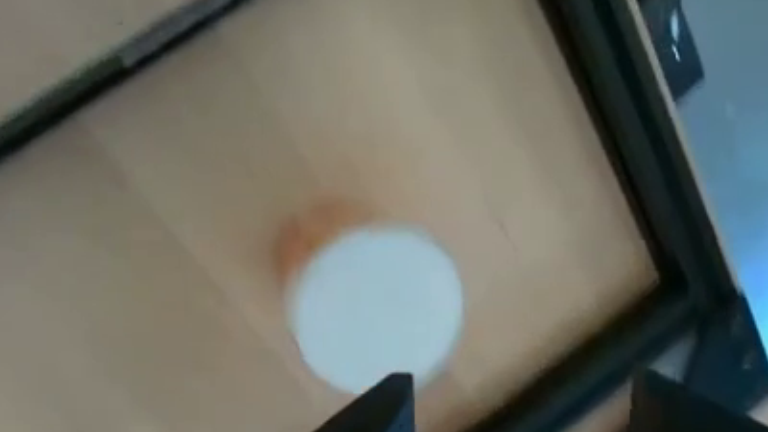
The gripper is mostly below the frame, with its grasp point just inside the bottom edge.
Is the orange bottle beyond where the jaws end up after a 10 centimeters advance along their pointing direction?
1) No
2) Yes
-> 1
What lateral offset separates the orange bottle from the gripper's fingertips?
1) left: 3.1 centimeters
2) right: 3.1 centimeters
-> 1
